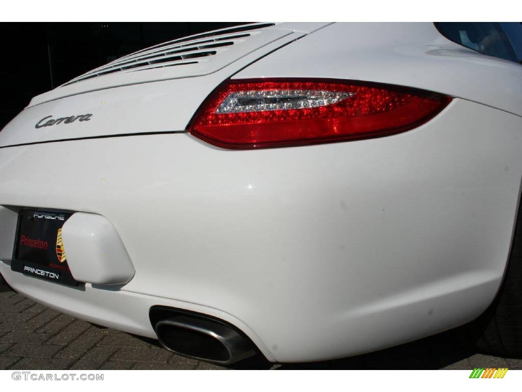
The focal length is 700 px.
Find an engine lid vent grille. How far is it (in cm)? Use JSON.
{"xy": [178, 51], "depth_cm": 153.7}
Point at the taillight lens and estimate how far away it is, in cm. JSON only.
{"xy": [308, 113], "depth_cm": 122.3}
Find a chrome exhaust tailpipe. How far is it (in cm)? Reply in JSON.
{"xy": [203, 339], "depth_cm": 125.9}
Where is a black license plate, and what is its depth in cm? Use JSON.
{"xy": [42, 246], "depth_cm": 142.8}
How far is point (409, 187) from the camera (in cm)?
120.8
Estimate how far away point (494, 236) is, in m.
1.296
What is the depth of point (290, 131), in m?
1.209
